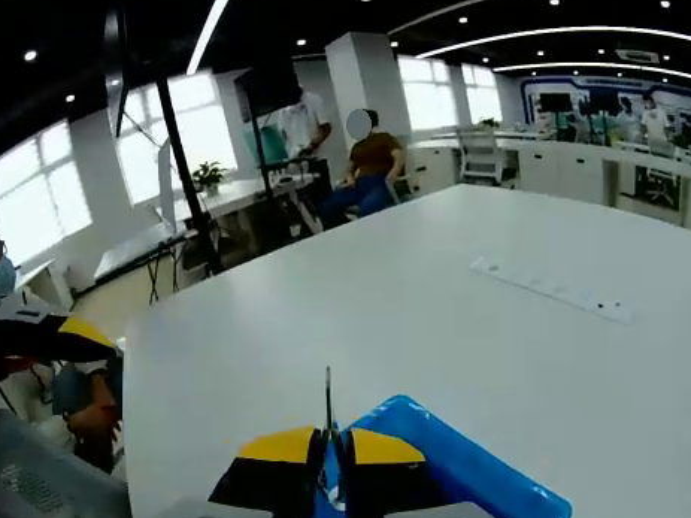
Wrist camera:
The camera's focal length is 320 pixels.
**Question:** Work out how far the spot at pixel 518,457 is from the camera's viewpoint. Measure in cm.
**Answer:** 19.4 cm

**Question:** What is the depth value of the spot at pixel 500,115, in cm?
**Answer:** 563.4 cm

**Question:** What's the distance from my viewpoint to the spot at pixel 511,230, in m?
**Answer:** 0.637 m

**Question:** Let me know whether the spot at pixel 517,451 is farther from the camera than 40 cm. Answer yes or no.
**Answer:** no

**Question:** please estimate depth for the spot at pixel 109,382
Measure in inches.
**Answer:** 24.7 in

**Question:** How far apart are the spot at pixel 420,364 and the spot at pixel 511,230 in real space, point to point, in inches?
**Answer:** 18.1 in

